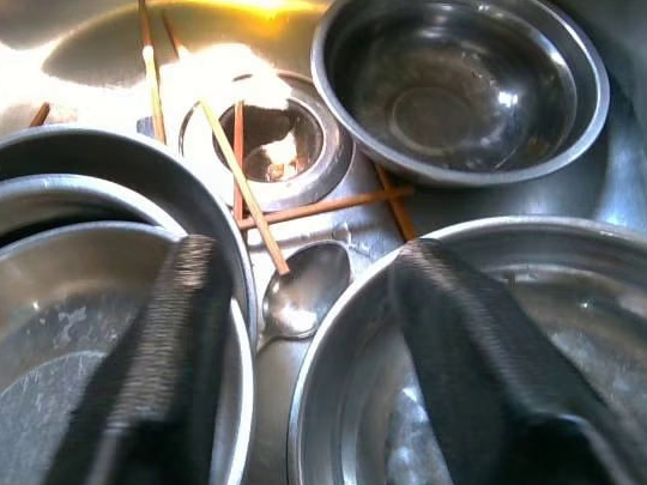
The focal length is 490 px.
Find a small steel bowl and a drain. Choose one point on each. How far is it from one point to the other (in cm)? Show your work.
Small steel bowl: at (461, 71), depth ≈ 30.7 cm
Drain: at (276, 144), depth ≈ 31.4 cm
Gap across the image ≈ 12.6 cm
Depth gap = 31.4 - 30.7 = 0.7 cm
Straight-line distance = √(gap across the image² + depth gap²) = √(12.6² + 0.7²) = 12.6 cm
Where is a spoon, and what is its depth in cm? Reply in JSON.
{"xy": [306, 286], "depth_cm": 25.0}
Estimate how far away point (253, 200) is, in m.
0.278
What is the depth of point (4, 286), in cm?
19.4
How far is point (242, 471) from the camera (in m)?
0.133
